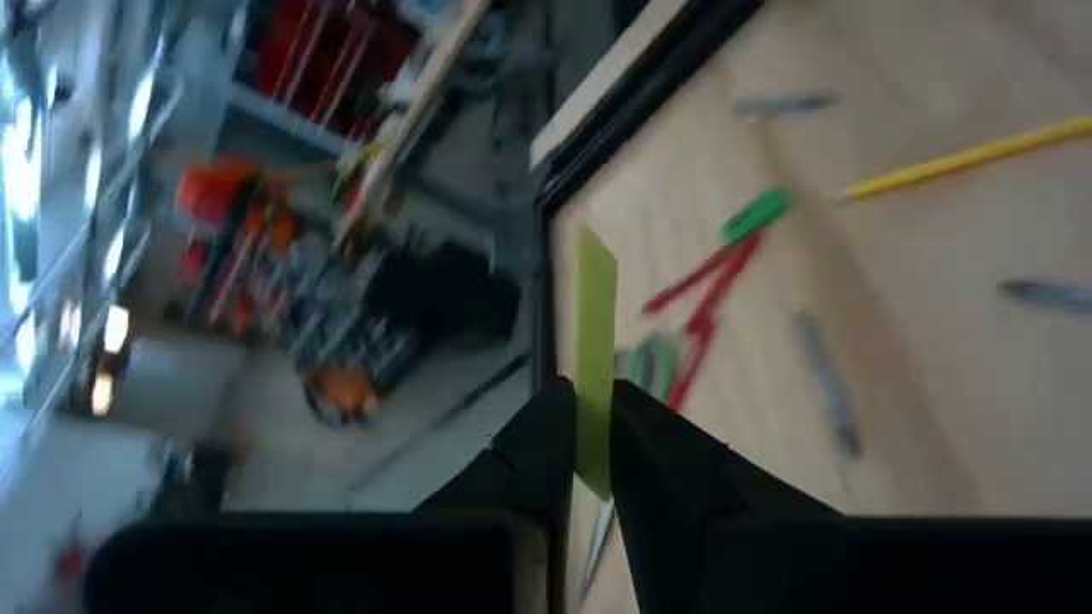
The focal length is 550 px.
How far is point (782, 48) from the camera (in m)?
0.41
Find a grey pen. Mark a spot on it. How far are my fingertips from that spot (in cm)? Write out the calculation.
Where the fingertips would meet: pixel (600, 408), depth ≈ 11.0 cm
Grey pen: pixel (836, 398), depth ≈ 28.3 cm
Forward = object depth - fingertip depth = 28.3 - 11.0 = 17.3 cm
Right of the fingertips ≈ 13.8 cm
Down from the fingertips ≈ 2.6 cm
Distance = √(forward² + right² + down²) = √(17.3² + 13.8² + 2.6²) = 22.3 cm
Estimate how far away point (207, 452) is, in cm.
459.1
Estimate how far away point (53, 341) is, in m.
4.10
